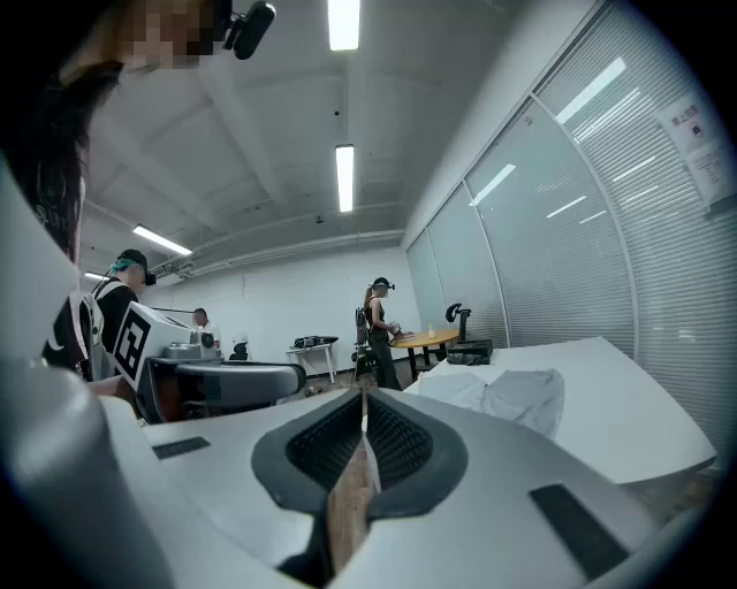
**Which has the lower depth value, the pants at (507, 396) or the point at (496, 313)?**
the pants at (507, 396)

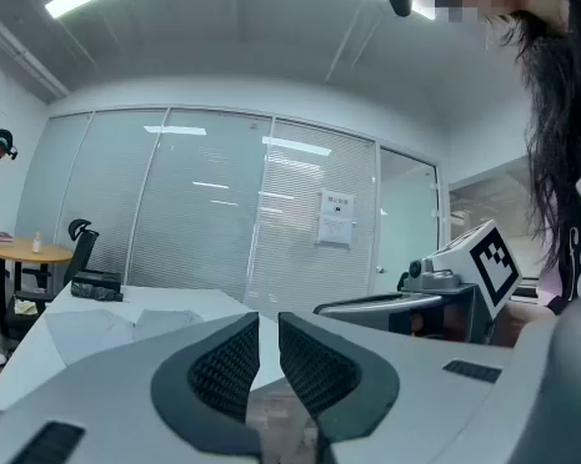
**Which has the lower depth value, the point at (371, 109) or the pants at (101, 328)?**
the pants at (101, 328)

